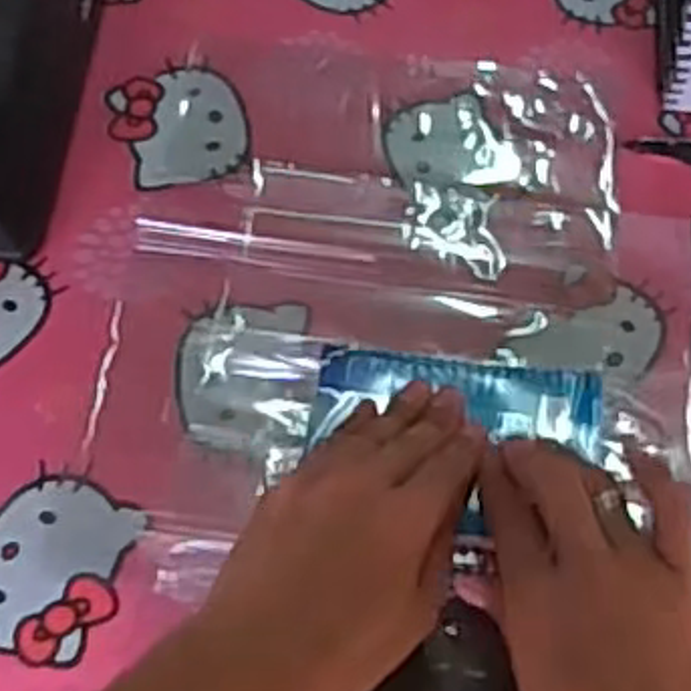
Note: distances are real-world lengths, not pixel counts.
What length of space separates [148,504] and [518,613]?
0.672ft

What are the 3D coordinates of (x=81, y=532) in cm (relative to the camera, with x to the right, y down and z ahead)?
(-12.1, 8.5, 58.2)

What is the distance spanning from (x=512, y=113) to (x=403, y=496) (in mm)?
280

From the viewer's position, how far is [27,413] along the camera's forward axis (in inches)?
23.80

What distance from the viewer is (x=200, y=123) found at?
667 millimetres

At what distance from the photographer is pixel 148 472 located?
58.9 centimetres

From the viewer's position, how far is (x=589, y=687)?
1.432 ft

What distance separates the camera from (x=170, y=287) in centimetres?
62.3

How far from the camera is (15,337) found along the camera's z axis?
0.62 metres

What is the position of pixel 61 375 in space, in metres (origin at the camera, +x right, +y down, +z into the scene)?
(-0.140, 0.012, 0.611)

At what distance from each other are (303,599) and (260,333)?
0.19 meters

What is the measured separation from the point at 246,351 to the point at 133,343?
5.7cm

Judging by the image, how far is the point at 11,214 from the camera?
0.61 meters

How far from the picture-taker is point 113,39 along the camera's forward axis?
69.2cm

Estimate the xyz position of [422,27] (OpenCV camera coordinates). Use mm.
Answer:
(46, -195, 687)

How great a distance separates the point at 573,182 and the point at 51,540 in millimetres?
322

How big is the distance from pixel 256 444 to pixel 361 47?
248 mm

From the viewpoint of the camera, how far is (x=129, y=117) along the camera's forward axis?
26.42 inches
